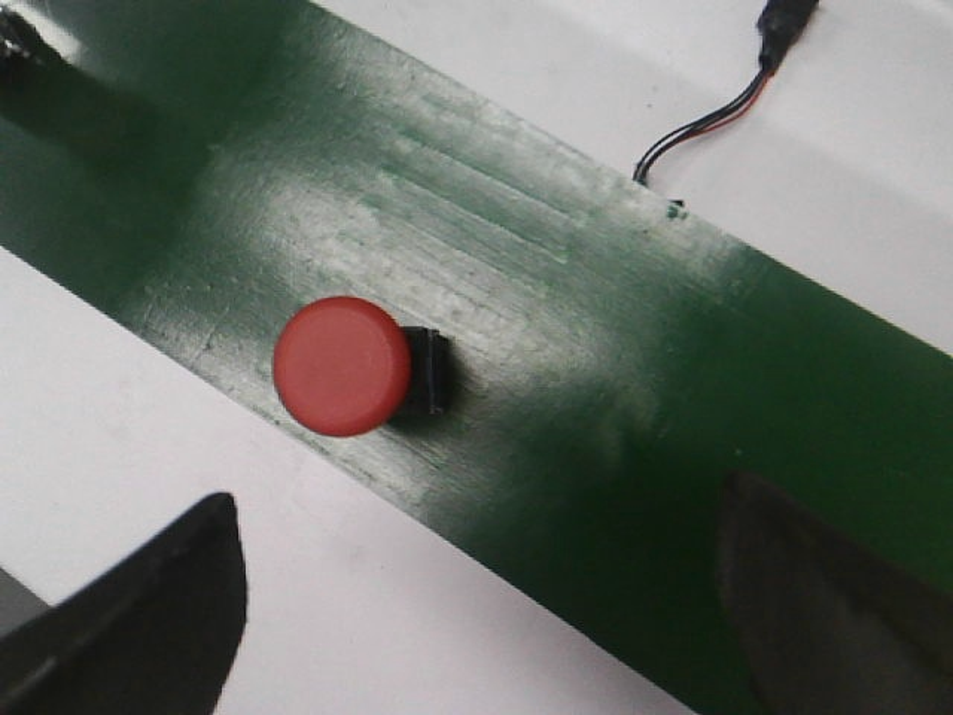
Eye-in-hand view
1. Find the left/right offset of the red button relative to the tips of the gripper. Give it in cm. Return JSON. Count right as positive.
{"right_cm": -3.4}
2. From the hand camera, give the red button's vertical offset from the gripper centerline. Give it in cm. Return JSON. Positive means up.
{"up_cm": 0.6}
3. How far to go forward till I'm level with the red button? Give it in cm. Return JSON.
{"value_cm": 7.0}
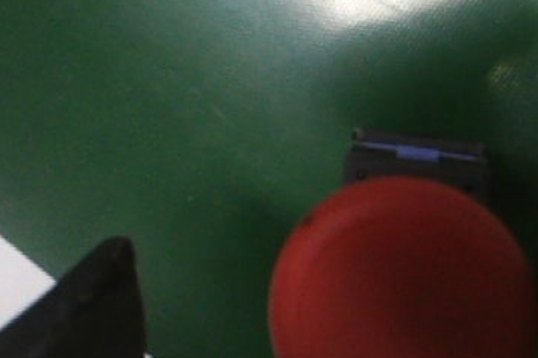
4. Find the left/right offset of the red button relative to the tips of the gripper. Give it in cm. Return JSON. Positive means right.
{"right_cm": 0.8}
